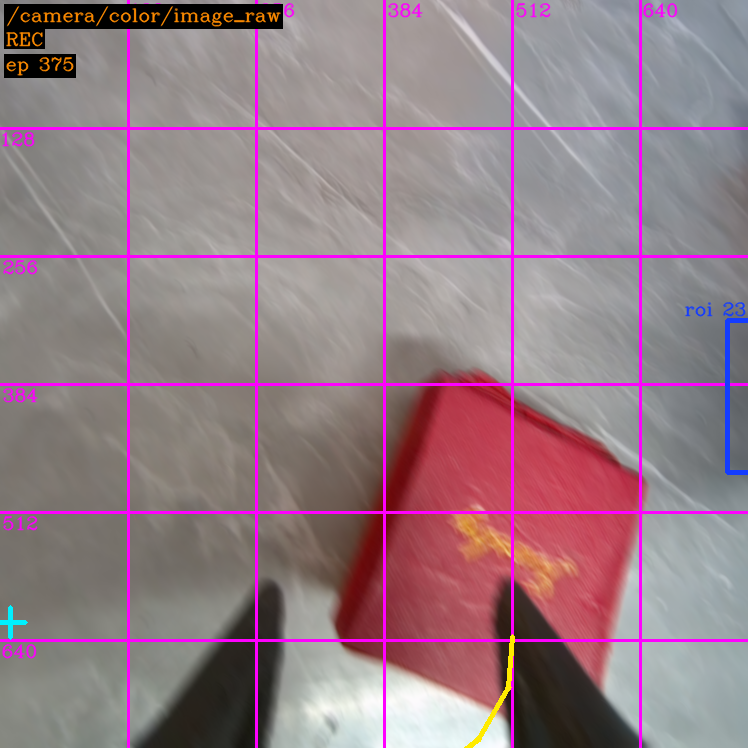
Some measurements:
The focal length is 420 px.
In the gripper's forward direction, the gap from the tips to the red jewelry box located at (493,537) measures 3.7cm.
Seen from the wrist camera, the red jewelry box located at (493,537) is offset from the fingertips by 3.3cm to the right.
